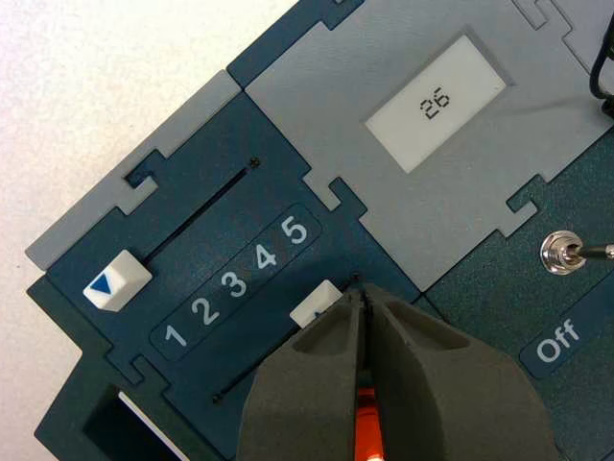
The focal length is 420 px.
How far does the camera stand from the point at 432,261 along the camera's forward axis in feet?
0.50

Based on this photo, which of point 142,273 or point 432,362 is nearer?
point 432,362

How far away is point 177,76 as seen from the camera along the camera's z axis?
0.24m

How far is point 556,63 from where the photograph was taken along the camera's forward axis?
5.71 inches

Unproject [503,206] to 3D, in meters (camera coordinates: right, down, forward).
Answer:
(0.073, -0.009, 0.150)

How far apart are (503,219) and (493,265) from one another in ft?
0.06

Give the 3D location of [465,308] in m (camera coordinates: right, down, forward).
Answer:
(0.060, 0.030, 0.153)

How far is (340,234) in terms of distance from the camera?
0.15 metres

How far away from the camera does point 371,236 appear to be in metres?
0.15

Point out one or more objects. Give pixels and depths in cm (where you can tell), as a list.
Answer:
- small display (435,104): 14.9 cm
- bottom slider (316,305)
- scale (238,282): 15.6 cm

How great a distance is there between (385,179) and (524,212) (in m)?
0.05

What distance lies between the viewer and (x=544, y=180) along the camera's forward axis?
0.488ft

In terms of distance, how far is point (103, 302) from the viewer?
0.14 m

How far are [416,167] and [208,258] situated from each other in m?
0.08

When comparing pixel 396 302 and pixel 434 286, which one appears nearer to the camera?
pixel 396 302

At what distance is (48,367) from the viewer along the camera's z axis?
255 millimetres

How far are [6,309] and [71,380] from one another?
0.419 ft

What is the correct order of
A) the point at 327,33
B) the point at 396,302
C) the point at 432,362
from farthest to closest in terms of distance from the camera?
the point at 327,33 > the point at 396,302 > the point at 432,362
